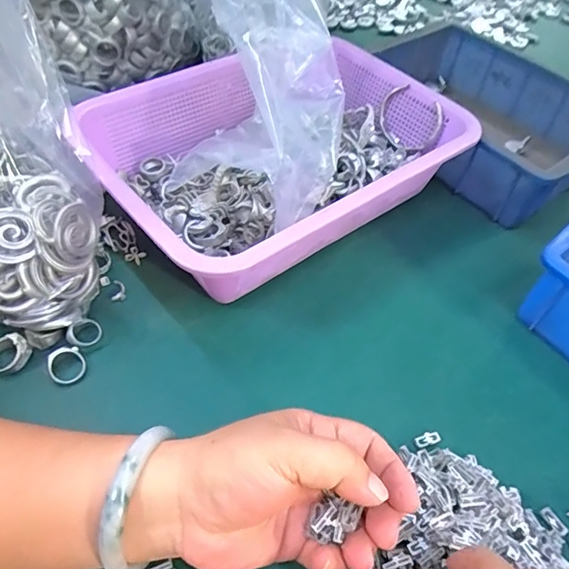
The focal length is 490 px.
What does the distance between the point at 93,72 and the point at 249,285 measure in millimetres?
306

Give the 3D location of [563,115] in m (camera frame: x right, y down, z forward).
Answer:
(0.298, -0.180, 0.517)

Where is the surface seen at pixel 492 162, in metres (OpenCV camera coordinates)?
(0.186, -0.109, 0.433)

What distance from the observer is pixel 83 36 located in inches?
18.54

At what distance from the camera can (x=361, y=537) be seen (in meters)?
0.229

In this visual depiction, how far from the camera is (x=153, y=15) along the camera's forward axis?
48.4cm

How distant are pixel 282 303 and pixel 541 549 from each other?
227 mm

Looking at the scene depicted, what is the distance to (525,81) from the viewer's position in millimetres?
538

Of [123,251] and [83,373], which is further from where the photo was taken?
[123,251]

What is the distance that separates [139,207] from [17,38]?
0.123m

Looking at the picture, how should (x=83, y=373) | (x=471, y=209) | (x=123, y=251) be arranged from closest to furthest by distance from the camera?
(x=83, y=373), (x=123, y=251), (x=471, y=209)

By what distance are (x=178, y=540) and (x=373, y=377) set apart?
18.2cm

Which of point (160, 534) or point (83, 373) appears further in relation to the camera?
point (83, 373)

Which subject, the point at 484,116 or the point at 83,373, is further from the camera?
the point at 484,116

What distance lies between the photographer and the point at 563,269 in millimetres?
332

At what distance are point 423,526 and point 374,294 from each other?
0.584ft

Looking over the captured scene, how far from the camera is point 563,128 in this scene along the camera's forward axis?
20.48 inches

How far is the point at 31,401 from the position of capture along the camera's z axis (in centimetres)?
32.2

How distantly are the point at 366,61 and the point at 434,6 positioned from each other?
375 mm

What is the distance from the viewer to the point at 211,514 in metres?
0.212

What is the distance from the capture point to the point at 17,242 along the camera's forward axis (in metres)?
0.312

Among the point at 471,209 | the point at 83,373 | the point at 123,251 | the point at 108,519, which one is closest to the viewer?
the point at 108,519

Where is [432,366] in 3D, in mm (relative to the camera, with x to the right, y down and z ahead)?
(110, 61, 359)
